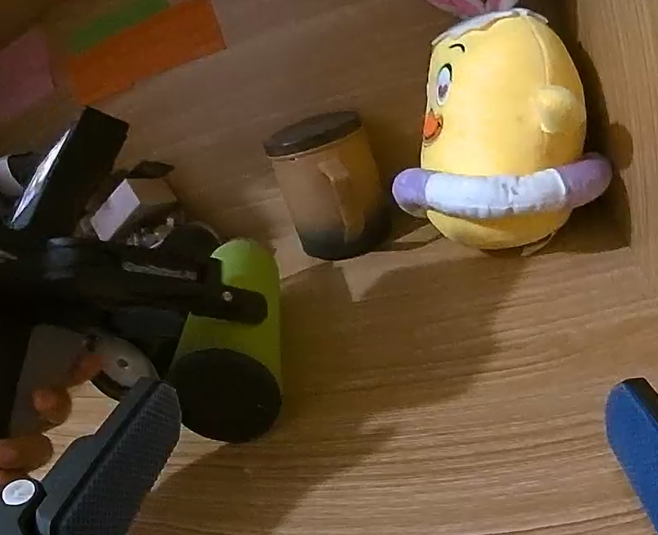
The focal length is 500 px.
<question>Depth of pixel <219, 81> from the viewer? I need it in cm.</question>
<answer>About 48.7 cm from the camera.</answer>
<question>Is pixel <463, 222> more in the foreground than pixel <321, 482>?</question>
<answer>No</answer>
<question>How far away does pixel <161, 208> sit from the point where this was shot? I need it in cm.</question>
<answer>52.6 cm from the camera.</answer>
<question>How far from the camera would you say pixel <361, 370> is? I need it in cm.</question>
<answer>Pixel <361, 370> sits about 31.1 cm away.</answer>
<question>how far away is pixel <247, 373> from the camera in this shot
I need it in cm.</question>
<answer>Roughly 26.6 cm from the viewpoint.</answer>
